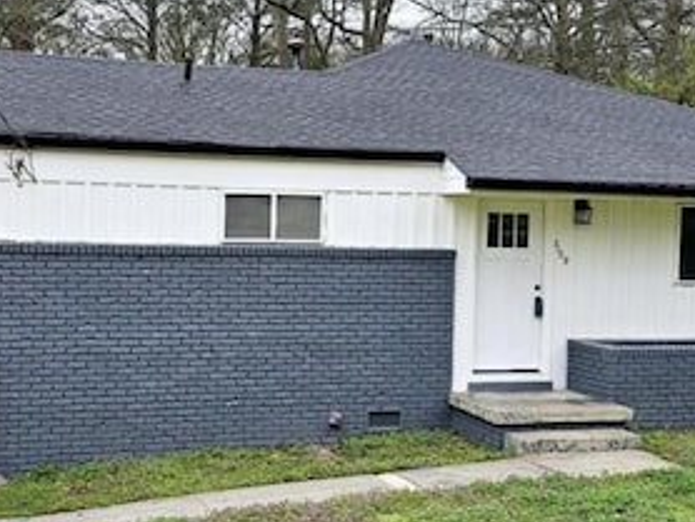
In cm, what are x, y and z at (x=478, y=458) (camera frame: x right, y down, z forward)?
(115, 175, 912)

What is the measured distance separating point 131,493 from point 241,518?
1323 mm

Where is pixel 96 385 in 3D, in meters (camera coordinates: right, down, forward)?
(-2.25, 1.12, 8.88)

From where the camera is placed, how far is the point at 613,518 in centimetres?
681

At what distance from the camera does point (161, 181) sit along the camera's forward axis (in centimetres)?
913

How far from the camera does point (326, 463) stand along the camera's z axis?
8894 mm

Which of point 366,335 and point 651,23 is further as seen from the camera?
point 651,23

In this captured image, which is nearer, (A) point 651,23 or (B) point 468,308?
(B) point 468,308

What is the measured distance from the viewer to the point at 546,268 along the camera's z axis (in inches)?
433

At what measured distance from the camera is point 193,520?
22.7ft

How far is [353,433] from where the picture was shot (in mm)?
9908

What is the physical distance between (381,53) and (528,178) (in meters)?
3.94

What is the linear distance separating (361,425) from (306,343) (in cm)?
102

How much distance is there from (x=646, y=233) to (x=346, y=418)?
4025 mm

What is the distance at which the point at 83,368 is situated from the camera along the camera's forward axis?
348 inches

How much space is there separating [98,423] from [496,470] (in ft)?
11.4

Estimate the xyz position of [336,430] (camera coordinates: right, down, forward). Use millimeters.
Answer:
(-124, 1644, 9831)

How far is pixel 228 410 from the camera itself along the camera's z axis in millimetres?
9417

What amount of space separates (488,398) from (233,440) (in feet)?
8.44

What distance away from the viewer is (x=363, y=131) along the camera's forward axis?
408 inches
